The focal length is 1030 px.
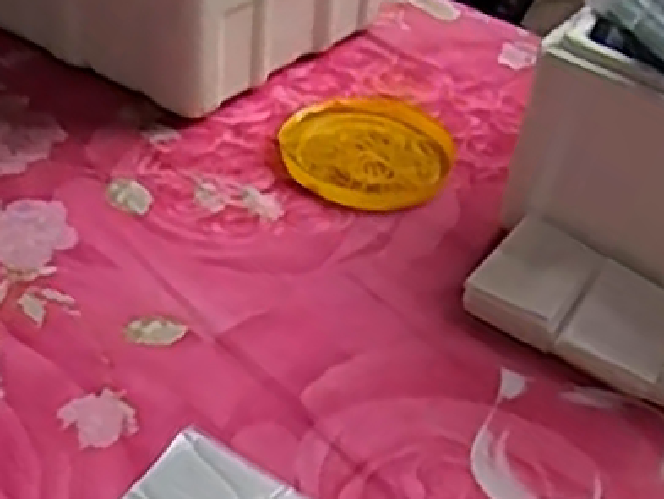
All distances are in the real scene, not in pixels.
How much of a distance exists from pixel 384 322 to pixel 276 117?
24.6cm

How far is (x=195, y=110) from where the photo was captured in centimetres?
81.0

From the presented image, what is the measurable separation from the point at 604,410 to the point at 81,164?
0.406m

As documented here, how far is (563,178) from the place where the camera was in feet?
2.201

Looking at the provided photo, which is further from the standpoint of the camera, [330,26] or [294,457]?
[330,26]

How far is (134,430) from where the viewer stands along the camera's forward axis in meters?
0.576

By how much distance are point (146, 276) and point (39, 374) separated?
107 mm

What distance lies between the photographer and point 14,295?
2.137 ft

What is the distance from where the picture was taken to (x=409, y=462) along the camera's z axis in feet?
1.877

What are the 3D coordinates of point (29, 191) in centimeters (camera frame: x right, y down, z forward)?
(-21.0, -4.0, 73.4)

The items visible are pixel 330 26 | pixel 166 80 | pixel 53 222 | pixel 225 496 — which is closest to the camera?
pixel 225 496

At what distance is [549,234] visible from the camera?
26.85 inches

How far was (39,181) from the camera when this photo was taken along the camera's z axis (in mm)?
744

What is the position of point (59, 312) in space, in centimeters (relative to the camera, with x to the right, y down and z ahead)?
(-16.6, 3.8, 64.4)

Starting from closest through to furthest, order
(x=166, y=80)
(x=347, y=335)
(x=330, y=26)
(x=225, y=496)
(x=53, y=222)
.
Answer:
(x=225, y=496) < (x=347, y=335) < (x=53, y=222) < (x=166, y=80) < (x=330, y=26)

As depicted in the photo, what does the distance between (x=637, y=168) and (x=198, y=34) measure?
33.3cm

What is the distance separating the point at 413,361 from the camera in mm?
633

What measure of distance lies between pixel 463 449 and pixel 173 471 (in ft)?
0.530

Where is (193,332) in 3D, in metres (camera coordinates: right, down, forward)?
(-0.085, 0.051, 0.640)

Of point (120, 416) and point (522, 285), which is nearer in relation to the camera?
point (120, 416)

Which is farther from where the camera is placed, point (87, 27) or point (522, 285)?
point (87, 27)

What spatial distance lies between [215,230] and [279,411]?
0.168 meters

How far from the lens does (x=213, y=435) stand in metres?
0.579
